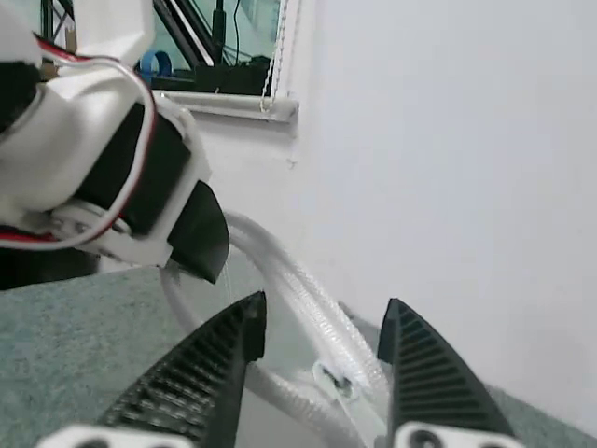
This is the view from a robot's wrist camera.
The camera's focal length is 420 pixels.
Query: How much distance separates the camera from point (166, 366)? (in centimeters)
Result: Roughly 9.3 centimeters from the viewpoint.
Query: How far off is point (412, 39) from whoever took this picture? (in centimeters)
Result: The camera is 47.2 centimeters from point (412, 39).
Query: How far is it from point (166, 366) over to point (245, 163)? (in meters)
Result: 0.637 meters
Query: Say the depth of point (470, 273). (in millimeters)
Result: Roughly 462 millimeters.
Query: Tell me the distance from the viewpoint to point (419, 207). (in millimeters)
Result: I'd say 495 millimeters.
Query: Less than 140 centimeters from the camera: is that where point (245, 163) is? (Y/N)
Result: Y
